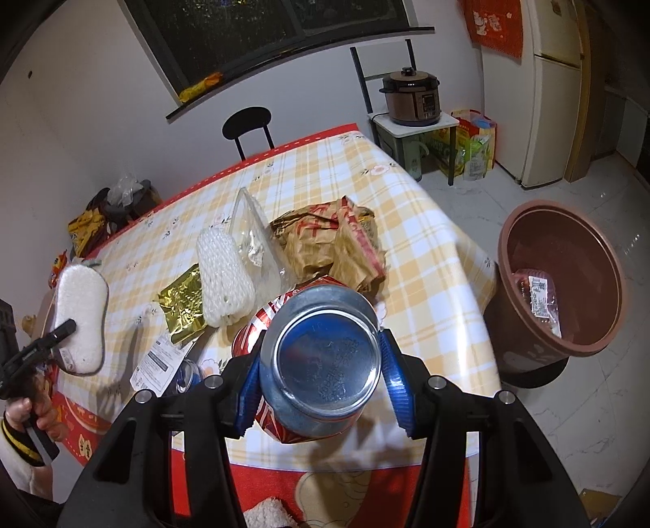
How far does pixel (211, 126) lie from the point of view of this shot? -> 1.116 m from the camera.
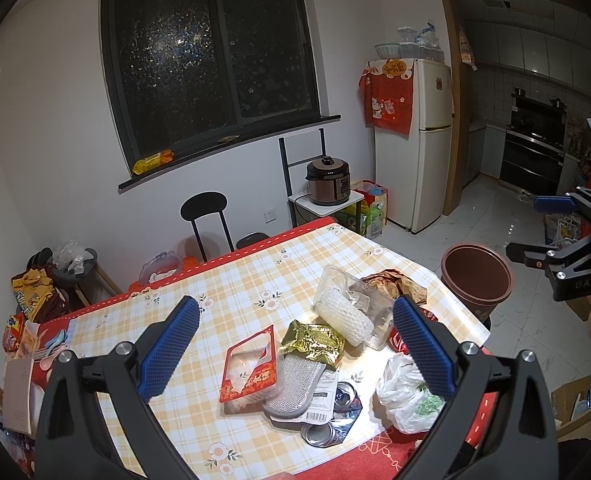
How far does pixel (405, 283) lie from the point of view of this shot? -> 0.474 m from the camera.
